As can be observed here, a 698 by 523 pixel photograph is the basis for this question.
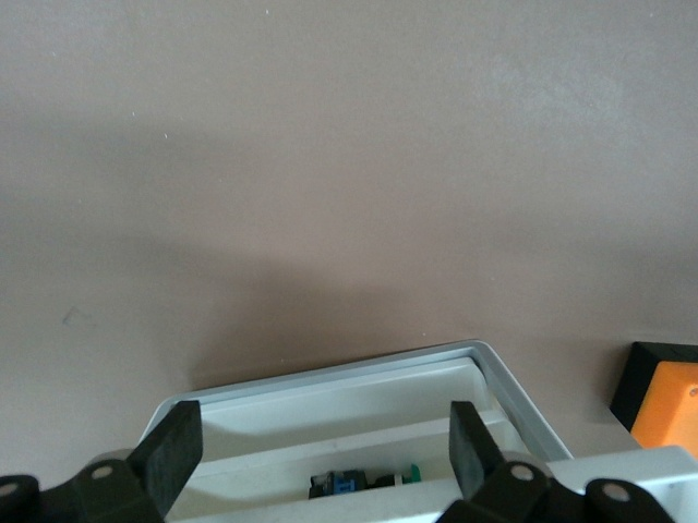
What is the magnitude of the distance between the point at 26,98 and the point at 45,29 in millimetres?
48

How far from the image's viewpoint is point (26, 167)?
0.997 ft

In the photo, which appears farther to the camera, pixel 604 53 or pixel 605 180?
pixel 605 180

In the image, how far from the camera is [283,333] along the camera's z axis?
0.358 meters

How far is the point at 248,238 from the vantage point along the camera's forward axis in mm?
327

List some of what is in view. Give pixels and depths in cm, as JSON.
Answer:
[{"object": "pulled-out drawer", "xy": [361, 418], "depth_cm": 35.7}]

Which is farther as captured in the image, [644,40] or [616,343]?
[616,343]

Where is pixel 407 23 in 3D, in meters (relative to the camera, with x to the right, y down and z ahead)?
(0.036, -0.161, 0.278)

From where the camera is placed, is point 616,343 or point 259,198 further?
point 616,343

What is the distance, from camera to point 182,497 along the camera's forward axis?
29.1 centimetres

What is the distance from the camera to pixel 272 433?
0.358 m

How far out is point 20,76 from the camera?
283 mm

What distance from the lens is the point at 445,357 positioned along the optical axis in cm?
35.5

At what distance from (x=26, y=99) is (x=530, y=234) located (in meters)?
0.378

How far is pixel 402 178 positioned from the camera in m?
0.314

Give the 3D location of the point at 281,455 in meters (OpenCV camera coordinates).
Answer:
(-0.049, 0.132, 0.291)

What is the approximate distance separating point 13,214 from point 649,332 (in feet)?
1.732

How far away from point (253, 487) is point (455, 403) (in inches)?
8.42
